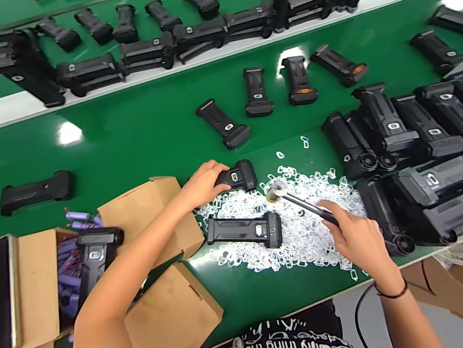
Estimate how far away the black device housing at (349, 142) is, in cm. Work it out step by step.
Edge pixels: (332, 112), (366, 177)
Physical size ≈ 17.0 cm
Size in the image = √((366 - 332)² + (177 - 112)²) = 73 px
Focal length ≈ 200 px
Distance from the camera = focal length × physical size / size in the image = 200 × 17.0 / 73 = 46.6 cm
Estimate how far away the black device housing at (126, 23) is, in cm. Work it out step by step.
Edge pixels: (121, 4), (126, 43)
Physical size ≈ 13.8 cm
Size in the image = √((126 - 121)² + (43 - 4)²) = 39 px
Distance from the camera = focal length × physical size / size in the image = 200 × 13.8 / 39 = 70.8 cm
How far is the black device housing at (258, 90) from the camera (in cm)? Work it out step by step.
Edge pixels: (255, 67), (260, 116)
Physical size ≈ 14.0 cm
Size in the image = √((260 - 255)² + (116 - 67)²) = 49 px
Distance from the camera = focal length × physical size / size in the image = 200 × 14.0 / 49 = 57.1 cm
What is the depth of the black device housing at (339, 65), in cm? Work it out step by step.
Edge pixels: (318, 47), (361, 79)
Physical size ≈ 15.5 cm
Size in the image = √((361 - 318)² + (79 - 47)²) = 54 px
Distance from the camera = focal length × physical size / size in the image = 200 × 15.5 / 54 = 57.4 cm
